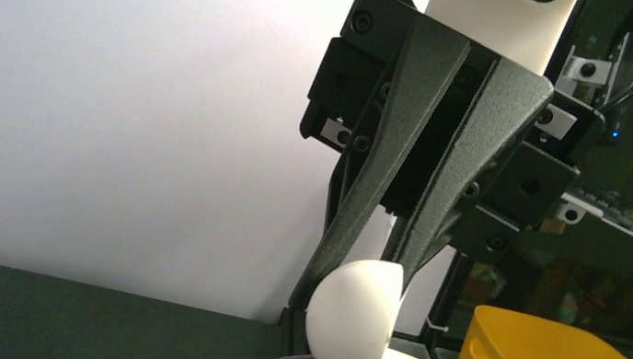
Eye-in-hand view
Point column 511, row 20 and point column 17, row 193 differ in depth, and the closer of them is point column 511, row 20.
Point column 535, row 253 and point column 216, row 118 differ in depth, and the closer of them is point column 216, row 118.
Point column 451, row 311 and point column 13, row 234 differ in depth, and the closer of them is point column 13, row 234.
